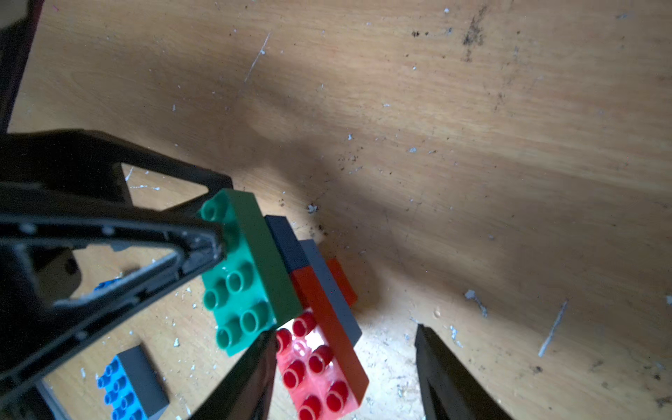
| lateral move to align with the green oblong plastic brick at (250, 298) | 40 mm left |
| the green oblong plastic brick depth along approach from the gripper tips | 13 mm |
